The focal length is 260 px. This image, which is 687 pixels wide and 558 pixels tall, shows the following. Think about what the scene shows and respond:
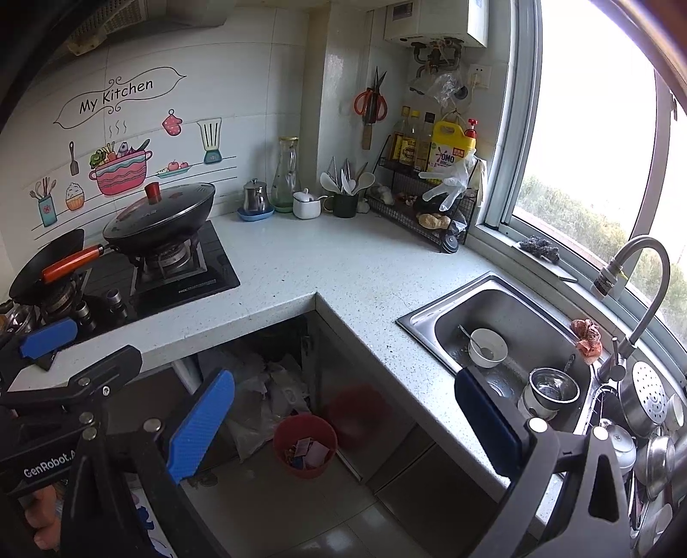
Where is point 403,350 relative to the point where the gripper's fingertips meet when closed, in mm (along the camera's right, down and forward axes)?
(98, 53, 287)

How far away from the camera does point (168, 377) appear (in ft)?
1.46

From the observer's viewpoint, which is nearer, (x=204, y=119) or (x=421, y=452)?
(x=421, y=452)

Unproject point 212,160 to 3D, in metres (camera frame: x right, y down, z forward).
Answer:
(-0.414, -0.431, 0.670)

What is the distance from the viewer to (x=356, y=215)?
862 millimetres

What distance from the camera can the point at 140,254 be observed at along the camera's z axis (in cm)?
42.8

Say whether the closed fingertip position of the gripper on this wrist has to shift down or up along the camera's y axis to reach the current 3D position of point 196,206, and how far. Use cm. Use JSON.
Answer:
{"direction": "up", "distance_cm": 21.9}

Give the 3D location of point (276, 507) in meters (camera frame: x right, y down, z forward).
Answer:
(-0.257, 0.816, 0.736)

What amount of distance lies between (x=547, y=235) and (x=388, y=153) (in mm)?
594

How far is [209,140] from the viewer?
0.62 metres

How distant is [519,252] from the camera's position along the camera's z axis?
60.7 cm

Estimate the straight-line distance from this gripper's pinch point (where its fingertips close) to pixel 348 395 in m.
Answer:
0.49

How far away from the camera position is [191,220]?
1.508 feet

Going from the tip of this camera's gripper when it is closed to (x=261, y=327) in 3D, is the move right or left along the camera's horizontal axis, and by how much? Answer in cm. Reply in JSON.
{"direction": "left", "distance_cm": 16.0}

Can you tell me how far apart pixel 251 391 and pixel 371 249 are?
0.56 metres

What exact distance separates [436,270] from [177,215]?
1.983ft

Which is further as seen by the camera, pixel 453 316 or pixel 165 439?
pixel 453 316

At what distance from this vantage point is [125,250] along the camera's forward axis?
388mm

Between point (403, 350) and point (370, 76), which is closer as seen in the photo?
point (403, 350)

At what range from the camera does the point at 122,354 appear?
94 millimetres

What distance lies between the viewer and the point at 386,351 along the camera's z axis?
412 millimetres

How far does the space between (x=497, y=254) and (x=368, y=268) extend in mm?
413

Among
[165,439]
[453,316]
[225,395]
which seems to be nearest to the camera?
[165,439]

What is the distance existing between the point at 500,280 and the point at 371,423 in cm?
49.4

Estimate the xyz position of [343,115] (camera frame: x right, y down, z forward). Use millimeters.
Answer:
(0, -575, 681)

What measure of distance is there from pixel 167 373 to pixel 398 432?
0.48m

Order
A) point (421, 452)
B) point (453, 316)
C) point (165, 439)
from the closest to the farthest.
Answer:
point (165, 439), point (421, 452), point (453, 316)
